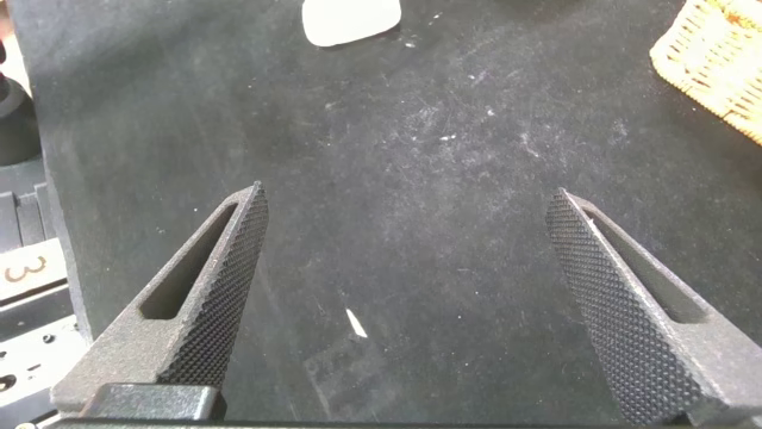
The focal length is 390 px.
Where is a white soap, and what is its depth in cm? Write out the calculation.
Position in the image: (342, 22)
Edges: (304, 23), (397, 23)
Size in the image = 397 - 304 = 93 px
Actual size: about 8.8 cm
Depth = focal length * actual size / size in the image = 390 * 8.8 / 93 = 36.9 cm
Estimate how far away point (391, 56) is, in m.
0.332
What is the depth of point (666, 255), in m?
0.229
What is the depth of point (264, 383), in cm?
25.6
